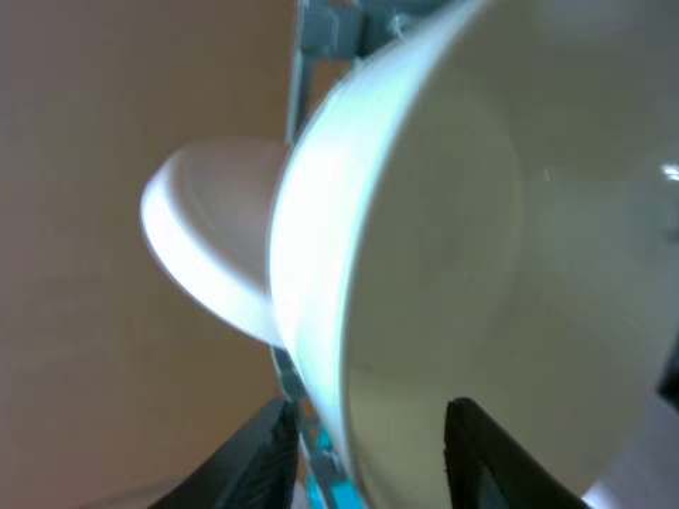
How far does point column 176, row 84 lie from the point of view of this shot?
45.0 centimetres
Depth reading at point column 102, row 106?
44.7 centimetres
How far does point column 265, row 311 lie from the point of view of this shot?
19.2 centimetres
